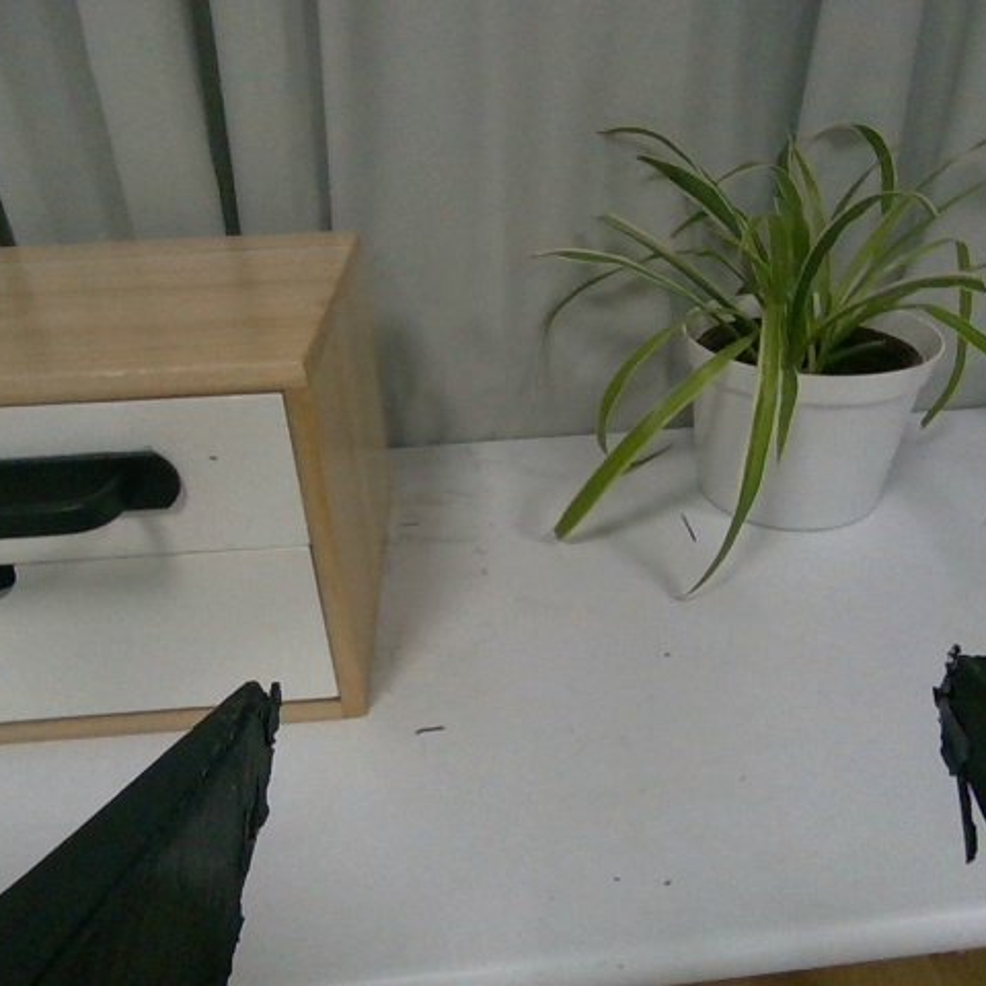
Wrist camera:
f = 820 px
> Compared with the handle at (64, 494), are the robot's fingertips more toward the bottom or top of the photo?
Bottom
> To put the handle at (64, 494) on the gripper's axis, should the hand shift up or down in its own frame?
Down
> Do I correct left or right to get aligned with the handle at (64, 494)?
Left
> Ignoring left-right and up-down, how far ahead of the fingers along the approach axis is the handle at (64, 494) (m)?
0.227 m
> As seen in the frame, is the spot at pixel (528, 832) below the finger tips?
Yes
